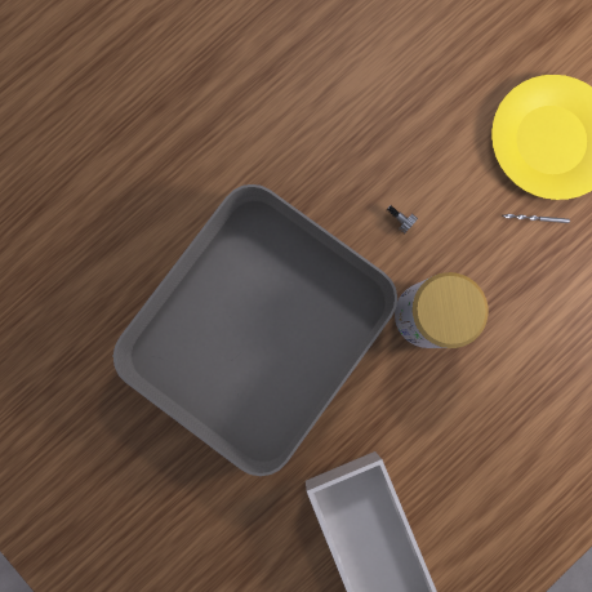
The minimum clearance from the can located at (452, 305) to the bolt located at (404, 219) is 58 millimetres.
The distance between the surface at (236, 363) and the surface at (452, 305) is 248 millimetres.
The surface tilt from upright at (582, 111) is 65°.
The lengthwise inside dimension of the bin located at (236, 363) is 243 millimetres.
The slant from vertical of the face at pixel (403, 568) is 90°.
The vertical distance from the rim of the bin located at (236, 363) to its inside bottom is 66 millimetres.
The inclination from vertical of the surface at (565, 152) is 90°.
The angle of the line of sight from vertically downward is 5°.
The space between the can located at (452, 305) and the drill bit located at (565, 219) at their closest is 108 millimetres.
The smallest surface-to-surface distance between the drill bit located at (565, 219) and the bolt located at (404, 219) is 100 millimetres.
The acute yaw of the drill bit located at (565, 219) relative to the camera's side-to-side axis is 5°.
